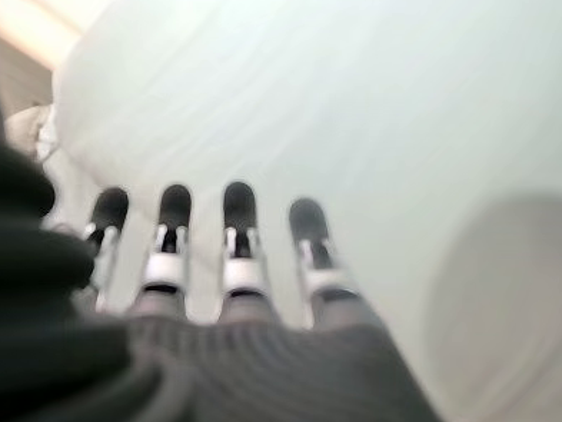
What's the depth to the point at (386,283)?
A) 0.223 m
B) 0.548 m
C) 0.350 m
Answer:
C
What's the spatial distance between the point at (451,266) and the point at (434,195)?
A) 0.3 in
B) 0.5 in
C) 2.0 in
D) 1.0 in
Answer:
C
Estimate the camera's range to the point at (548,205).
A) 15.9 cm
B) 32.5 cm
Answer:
B
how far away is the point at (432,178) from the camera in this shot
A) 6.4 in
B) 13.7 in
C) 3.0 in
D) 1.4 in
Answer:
B
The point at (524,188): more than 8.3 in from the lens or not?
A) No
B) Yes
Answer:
B
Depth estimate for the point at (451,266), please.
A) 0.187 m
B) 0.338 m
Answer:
B
